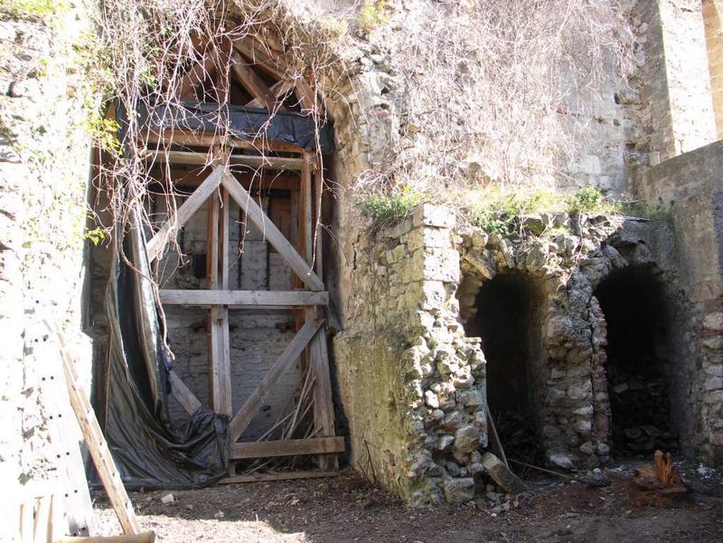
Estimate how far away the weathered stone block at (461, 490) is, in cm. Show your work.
Edge pixels: (443, 490), (475, 490)
Actual span: about 25.7 cm
Span in the image = 475 - 443 = 32 px
Focal length: about 650 px
Depth = focal length * actual span / span in the image = 650 * 25.7 / 32 = 522.0 cm
